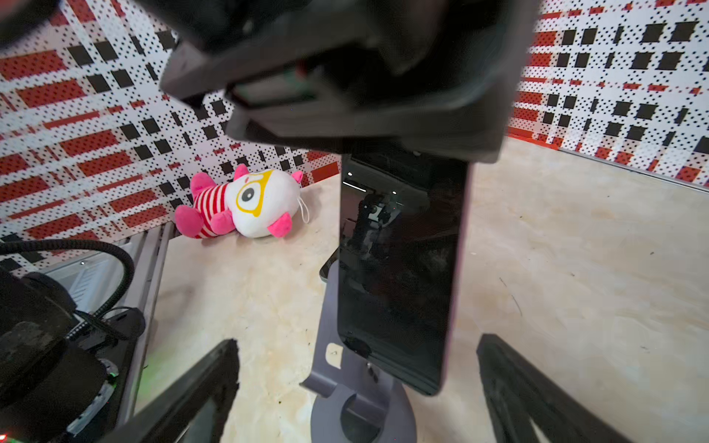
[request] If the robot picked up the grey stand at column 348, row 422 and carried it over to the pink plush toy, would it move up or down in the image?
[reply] Up.
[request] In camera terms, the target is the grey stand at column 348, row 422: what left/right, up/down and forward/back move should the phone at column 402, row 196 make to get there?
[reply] Left 0.030 metres, down 0.163 metres and forward 0.078 metres.
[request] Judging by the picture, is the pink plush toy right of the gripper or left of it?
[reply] Left.
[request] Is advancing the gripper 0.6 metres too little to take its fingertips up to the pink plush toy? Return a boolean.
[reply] False
